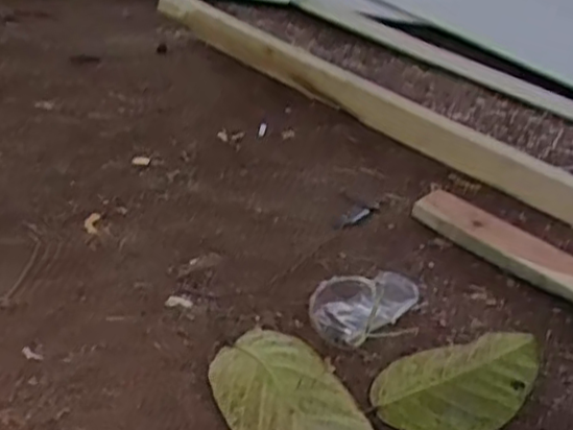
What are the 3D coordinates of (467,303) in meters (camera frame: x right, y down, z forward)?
(0.227, 0.111, 0.903)

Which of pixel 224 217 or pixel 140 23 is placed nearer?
pixel 224 217

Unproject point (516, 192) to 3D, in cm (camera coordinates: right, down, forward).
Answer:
(35.4, -3.5, 110.3)

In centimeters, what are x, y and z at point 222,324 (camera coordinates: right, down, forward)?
(-7.1, 12.1, 81.0)

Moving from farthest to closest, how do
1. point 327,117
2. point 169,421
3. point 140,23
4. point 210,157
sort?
point 140,23, point 327,117, point 210,157, point 169,421

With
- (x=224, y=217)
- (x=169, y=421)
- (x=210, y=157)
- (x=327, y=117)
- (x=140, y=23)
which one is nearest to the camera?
(x=169, y=421)

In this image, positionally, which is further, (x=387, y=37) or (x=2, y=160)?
(x=387, y=37)

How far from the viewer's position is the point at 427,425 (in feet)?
2.361

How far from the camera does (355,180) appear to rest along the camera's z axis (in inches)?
43.30

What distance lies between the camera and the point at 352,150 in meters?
1.163

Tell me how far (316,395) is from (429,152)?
0.566m

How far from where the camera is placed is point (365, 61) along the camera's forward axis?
148.2 cm

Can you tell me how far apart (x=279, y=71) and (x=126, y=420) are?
0.782m

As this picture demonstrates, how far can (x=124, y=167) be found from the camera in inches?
41.46

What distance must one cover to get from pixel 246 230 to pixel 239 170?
0.164 meters

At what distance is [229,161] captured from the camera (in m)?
1.120

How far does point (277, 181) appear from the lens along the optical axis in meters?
1.054

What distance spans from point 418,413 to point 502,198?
486 millimetres

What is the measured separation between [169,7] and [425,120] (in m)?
0.618

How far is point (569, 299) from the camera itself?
2.953ft

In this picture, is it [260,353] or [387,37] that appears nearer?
[260,353]

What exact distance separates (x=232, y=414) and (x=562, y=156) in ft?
2.893

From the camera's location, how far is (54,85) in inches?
47.54
